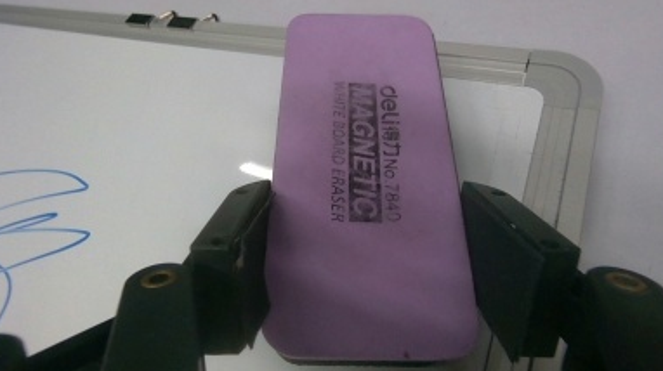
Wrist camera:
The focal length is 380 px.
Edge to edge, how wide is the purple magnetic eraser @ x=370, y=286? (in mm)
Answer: 43 mm
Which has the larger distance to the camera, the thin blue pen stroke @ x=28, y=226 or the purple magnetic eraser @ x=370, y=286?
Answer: the thin blue pen stroke
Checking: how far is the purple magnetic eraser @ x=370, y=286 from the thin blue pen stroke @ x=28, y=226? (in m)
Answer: 0.173 m
